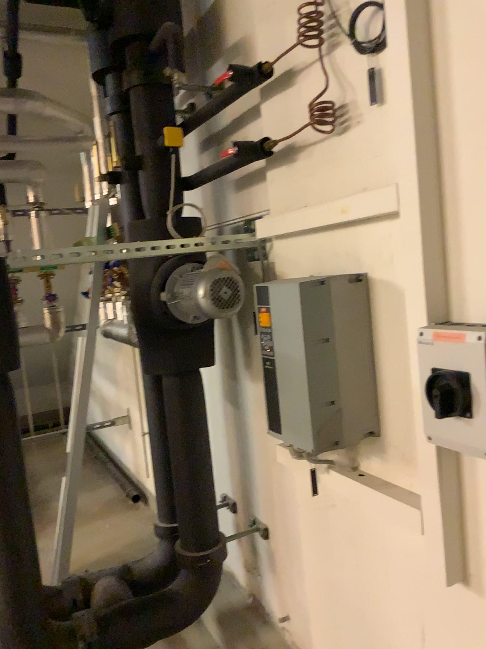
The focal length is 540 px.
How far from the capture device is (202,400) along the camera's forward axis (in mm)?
2238

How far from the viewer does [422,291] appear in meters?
1.11

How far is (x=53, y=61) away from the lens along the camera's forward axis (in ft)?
9.96

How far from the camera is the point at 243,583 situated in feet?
7.87

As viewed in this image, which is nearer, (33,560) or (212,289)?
(212,289)

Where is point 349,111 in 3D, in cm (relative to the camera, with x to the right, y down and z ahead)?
(26, -50, 131)

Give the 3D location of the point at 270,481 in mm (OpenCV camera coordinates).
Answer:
(112, 633, 2074)

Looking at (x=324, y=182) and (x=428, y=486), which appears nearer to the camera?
(x=428, y=486)

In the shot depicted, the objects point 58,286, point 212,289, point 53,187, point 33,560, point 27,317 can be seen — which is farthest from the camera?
point 58,286

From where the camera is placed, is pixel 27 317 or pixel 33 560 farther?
pixel 27 317

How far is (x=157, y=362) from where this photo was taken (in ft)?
6.22

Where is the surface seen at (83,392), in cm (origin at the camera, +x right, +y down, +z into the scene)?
(-101, 48, 342)

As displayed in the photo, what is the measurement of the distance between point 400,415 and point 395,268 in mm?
354

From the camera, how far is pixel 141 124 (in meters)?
1.92

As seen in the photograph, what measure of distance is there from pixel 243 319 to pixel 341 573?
93cm

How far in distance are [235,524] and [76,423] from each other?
169 centimetres

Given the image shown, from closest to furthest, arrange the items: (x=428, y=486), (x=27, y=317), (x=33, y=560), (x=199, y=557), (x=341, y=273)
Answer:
(x=428, y=486) → (x=341, y=273) → (x=33, y=560) → (x=199, y=557) → (x=27, y=317)

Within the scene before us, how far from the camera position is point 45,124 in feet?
9.59

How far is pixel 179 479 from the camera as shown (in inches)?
79.7

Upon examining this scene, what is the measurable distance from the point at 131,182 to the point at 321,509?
1383 mm

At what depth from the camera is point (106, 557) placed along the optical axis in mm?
2656

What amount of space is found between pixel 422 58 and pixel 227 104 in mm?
812

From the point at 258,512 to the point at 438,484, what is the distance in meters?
1.21
